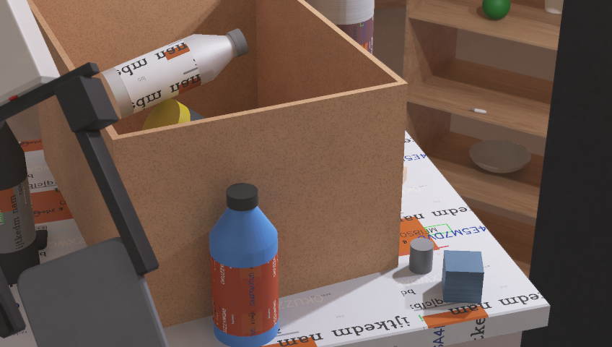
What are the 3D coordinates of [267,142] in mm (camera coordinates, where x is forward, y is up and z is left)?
(1045, 29, 37)

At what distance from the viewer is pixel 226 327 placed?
1.059m

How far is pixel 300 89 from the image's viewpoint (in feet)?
4.366

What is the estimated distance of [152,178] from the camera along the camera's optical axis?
3.313 feet

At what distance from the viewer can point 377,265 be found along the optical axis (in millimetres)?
1176

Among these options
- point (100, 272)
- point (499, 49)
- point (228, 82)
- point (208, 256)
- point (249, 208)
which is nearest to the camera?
point (100, 272)

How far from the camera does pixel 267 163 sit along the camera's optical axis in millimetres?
1055

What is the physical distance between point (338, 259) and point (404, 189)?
218mm

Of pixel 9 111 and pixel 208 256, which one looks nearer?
pixel 9 111

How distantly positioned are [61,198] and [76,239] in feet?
0.319

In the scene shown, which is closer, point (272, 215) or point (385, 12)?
point (272, 215)

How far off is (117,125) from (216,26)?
18.1 centimetres

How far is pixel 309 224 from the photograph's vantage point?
111.2 cm

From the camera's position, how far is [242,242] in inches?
39.85

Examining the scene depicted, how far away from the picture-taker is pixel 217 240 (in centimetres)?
102.2

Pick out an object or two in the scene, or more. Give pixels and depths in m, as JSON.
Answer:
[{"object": "bottle", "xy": [244, 272], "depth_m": 1.022}]

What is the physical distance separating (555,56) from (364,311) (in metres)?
3.129

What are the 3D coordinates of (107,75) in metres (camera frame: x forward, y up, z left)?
(1.166, 0.105, 0.213)
